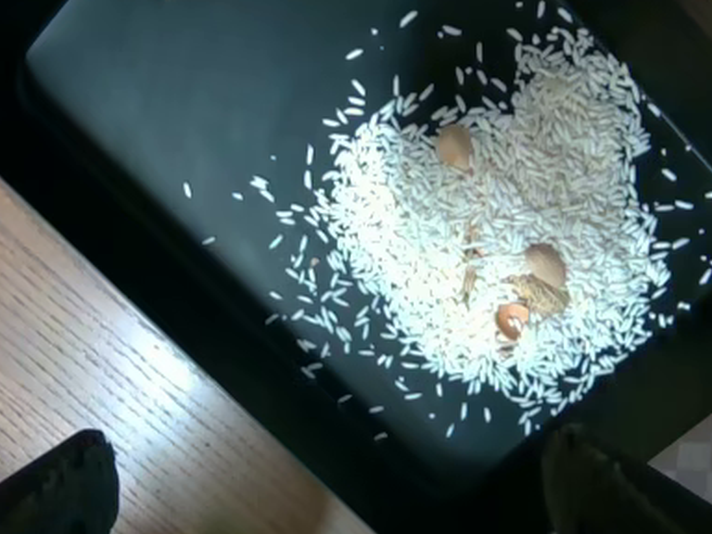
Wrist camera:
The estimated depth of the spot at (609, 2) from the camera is 0.199 meters.
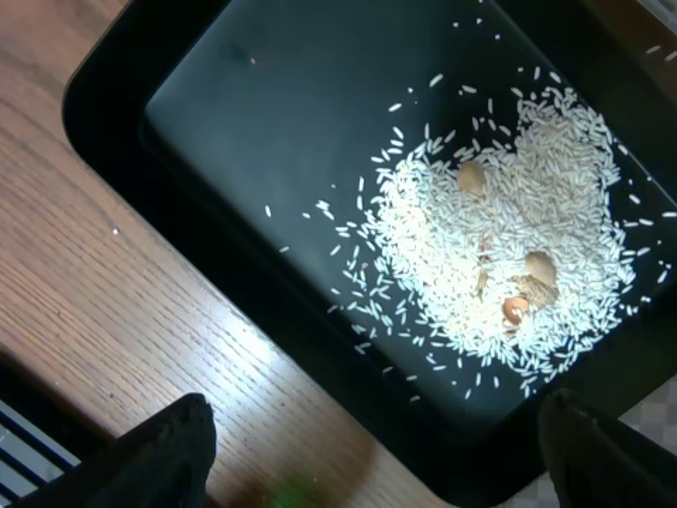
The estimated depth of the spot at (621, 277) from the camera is 0.216 meters.
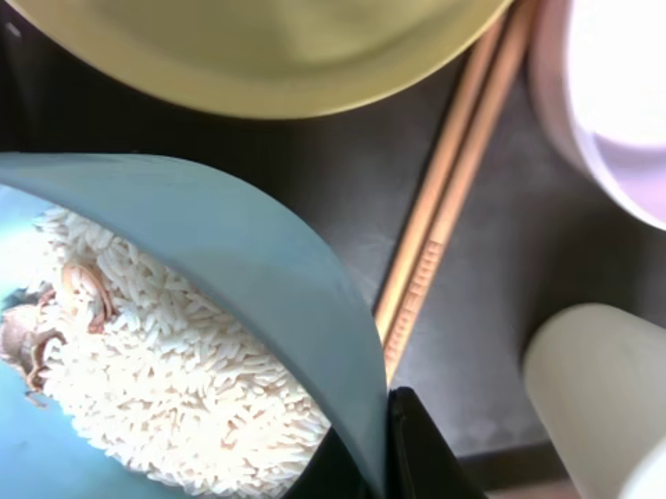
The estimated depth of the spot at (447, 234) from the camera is 0.169 meters.
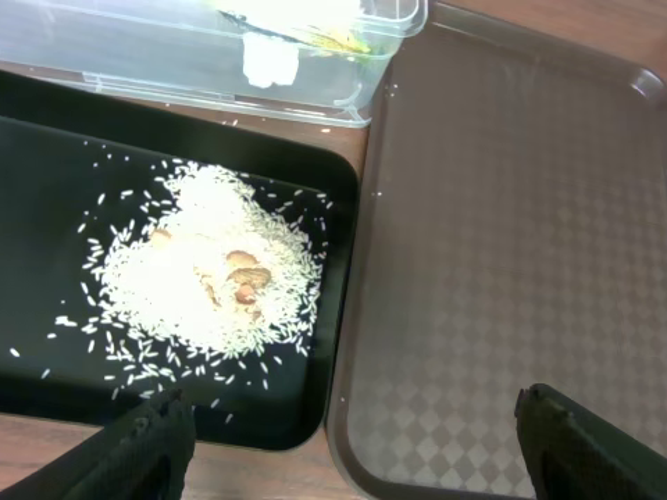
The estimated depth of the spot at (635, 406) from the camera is 0.323 meters.
